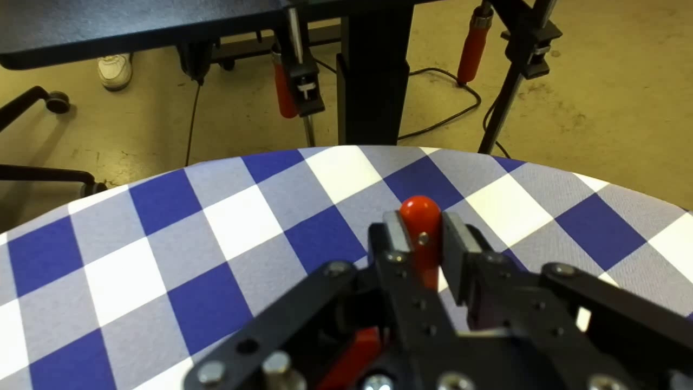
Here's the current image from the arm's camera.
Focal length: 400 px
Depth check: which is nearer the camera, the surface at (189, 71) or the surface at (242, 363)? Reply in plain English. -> The surface at (242, 363) is nearer the lens.
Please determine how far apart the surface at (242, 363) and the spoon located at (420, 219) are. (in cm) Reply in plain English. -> It comes to 9.7 cm.
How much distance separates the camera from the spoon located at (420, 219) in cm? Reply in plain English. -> 16.2 cm or so.
